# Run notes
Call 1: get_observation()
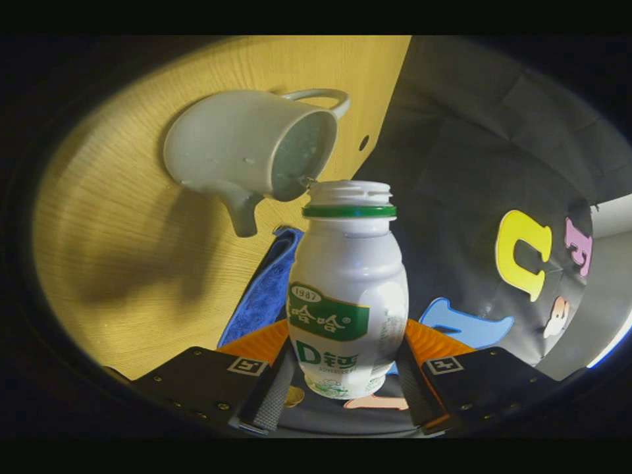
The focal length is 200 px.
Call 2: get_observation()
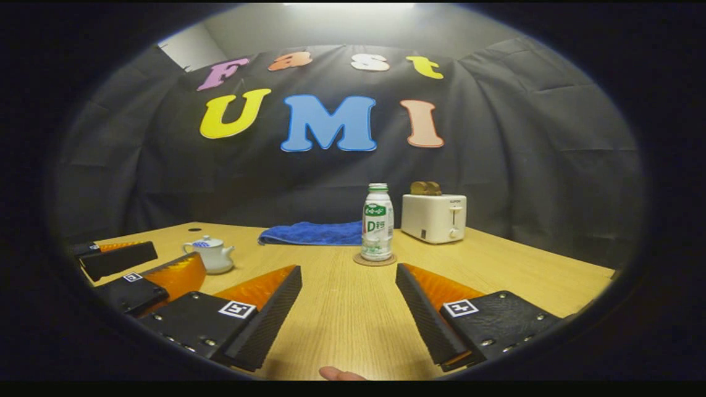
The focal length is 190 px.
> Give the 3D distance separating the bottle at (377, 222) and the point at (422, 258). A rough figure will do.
14 centimeters
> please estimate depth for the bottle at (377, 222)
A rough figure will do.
36 centimeters
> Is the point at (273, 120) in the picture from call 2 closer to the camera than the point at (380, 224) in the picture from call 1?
no
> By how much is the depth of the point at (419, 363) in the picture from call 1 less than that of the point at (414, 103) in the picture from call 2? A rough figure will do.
57 centimeters
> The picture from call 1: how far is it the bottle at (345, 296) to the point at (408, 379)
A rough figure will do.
7 centimeters
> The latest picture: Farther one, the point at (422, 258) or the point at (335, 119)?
the point at (335, 119)
